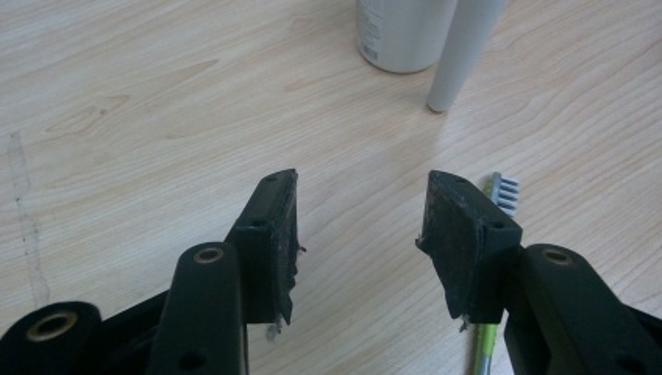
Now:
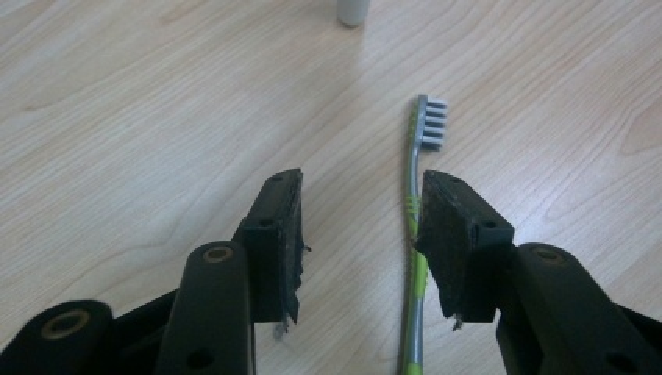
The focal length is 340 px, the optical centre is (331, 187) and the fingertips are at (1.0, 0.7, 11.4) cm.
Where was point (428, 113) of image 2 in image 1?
[502, 187]
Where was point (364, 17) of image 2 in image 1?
[448, 107]
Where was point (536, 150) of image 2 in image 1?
[603, 237]
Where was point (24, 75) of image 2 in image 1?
[173, 113]
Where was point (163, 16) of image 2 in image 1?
[286, 85]
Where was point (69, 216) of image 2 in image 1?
[177, 225]
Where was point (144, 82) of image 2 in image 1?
[262, 130]
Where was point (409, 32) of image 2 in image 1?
[486, 123]
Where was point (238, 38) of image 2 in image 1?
[343, 108]
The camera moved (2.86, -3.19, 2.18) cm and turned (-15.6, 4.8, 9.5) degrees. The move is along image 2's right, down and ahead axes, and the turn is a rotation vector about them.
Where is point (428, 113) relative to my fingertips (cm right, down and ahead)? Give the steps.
In image 1: (502, 187)
Lens distortion: small
With the camera's turn undone = (502, 187) rotated by (15.6, -4.8, -9.5) degrees = (465, 67)
Parallax in y = 67 - 113 = -46 px
Pixels from centre = 67 - 187 = -120 px
Depth = (focal length × move down - pixels from centre × move ahead) / parallax = (340 × (-3.19) - (-120) × 2.18) / (-46) = (-1084.6 - (-261.6)) / (-46) = -823 / (-46) = 17.9 cm
Right of the camera = (x - centre x) × depth / focal length = (428 - 331) × 17.9 / 340 = 5.1 cm
Down from the camera = (y - centre y) × depth / focal length = (113 - 187) × 17.9 / 340 = -3.9 cm
Offset = (right, down, depth) - fingertips = (5.1, -3.9, 17.9) - (1.0, 0.7, 11.4) = (4.1, -4.6, 6.5) cm
Would closing now pinch that exact spot? no
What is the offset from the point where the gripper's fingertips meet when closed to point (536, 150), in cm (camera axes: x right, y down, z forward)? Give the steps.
In image 1: (603, 237)
Lens distortion: small
With the camera's turn undone = (603, 237) rotated by (15.6, -4.8, -9.5) degrees = (559, 103)
Parallax in y = 103 - 150 = -47 px
Pixels from centre = 103 - 187 = -84 px
Depth = (focal length × move down - pixels from centre × move ahead) / parallax = (340 × (-3.19) - (-84) × 2.18) / (-47) = (-1084.6 - (-183.12)) / (-47) = -901.48 / (-47) = 19.2 cm
Right of the camera = (x - centre x) × depth / focal length = (536 - 331) × 19.2 / 340 = 11.6 cm
Down from the camera = (y - centre y) × depth / focal length = (150 - 187) × 19.2 / 340 = -2.1 cm
Offset = (right, down, depth) - fingertips = (11.6, -2.1, 19.2) - (1.0, 0.7, 11.4) = (10.6, -2.8, 7.8) cm
Would closing now pinch that exact spot? no
